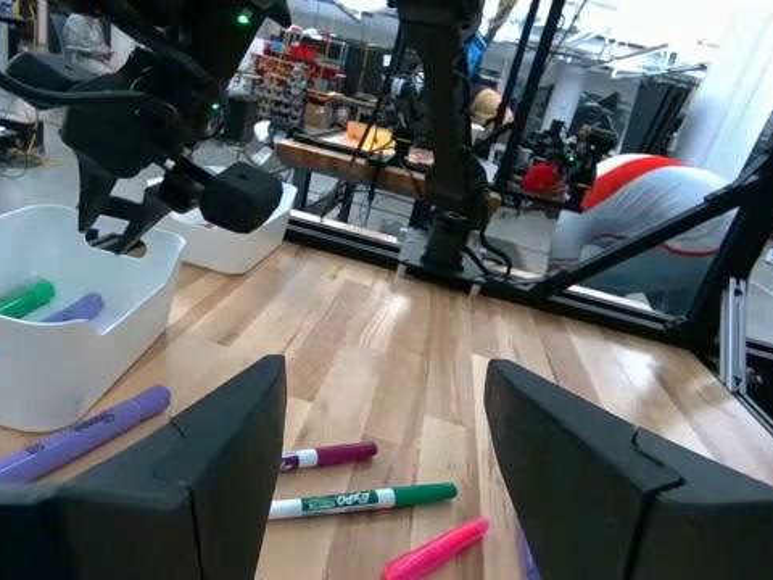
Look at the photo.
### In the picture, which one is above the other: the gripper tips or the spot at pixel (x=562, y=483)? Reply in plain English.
The gripper tips appear above the spot at pixel (x=562, y=483) in the picture.

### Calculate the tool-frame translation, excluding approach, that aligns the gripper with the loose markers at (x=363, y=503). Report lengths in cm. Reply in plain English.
Getting the TCP in line with the loose markers at (x=363, y=503) takes 0 cm to the left and 17 cm down.

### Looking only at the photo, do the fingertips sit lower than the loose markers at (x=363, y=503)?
No.

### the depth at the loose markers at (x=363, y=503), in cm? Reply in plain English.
The loose markers at (x=363, y=503) lie at roughly 32 cm from the camera.

